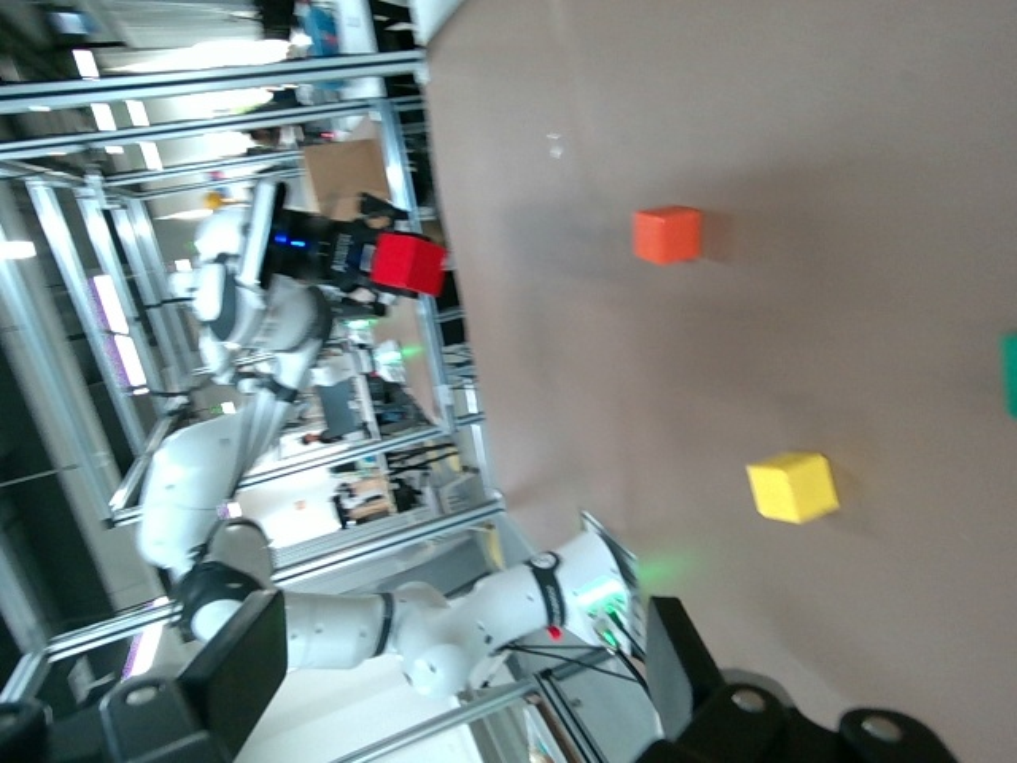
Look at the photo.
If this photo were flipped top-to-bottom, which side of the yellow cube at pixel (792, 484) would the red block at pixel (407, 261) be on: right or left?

left

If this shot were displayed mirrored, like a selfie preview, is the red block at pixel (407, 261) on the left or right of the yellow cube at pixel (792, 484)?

right

